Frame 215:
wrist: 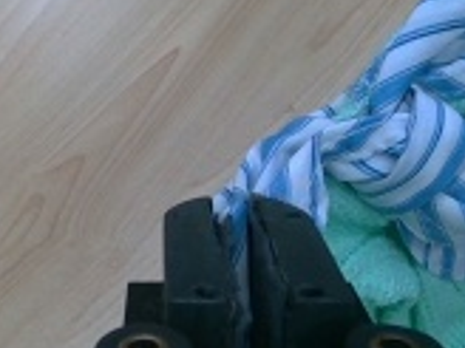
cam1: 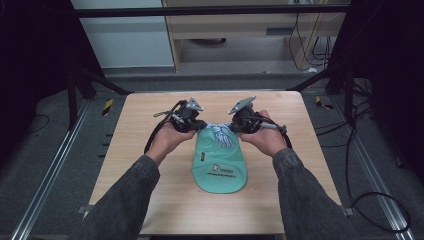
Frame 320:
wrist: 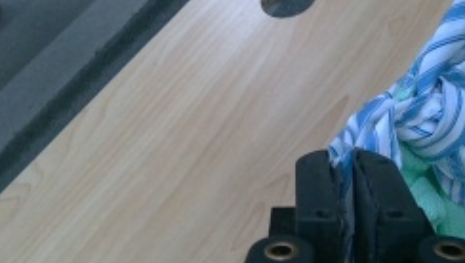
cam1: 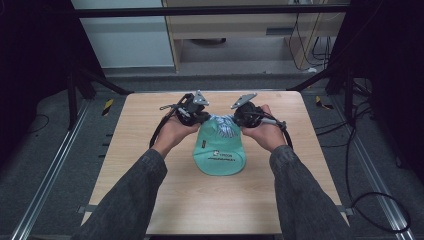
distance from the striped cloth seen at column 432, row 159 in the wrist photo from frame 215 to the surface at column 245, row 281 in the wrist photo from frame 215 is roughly 3.8 cm
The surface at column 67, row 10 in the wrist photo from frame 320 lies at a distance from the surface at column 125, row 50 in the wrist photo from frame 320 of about 27.8 cm.
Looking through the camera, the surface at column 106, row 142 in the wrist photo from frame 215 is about 27.3 cm away.
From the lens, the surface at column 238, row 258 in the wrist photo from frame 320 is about 25.6 cm away.
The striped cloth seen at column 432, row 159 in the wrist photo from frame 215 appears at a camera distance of 10.6 cm.
